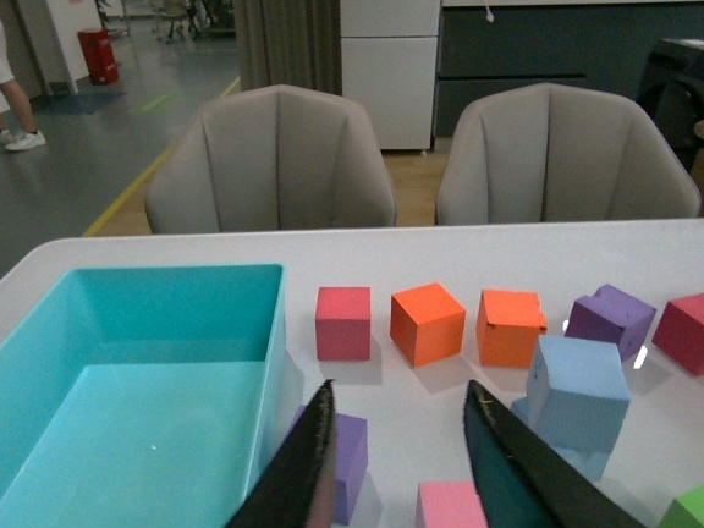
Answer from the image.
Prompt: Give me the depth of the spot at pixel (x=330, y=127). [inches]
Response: Approximately 37.8 inches.

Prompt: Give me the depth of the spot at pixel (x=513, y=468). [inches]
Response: Approximately 2.9 inches.

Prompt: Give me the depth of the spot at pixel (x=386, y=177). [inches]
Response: Approximately 36.0 inches.

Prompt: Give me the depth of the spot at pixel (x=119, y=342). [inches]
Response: Approximately 22.0 inches.

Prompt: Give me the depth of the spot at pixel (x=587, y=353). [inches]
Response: Approximately 14.7 inches.

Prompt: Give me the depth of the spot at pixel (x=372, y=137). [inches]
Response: Approximately 37.4 inches.

